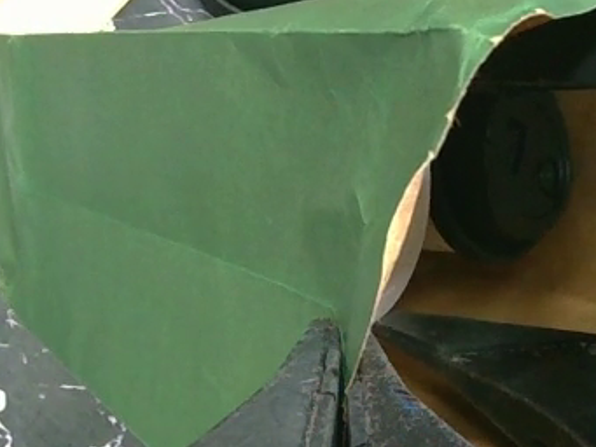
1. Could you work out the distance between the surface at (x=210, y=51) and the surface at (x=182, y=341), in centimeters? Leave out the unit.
7.0
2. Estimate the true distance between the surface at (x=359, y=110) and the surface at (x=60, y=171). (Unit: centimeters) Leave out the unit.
13.8
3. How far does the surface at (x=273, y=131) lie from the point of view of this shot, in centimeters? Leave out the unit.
14.7
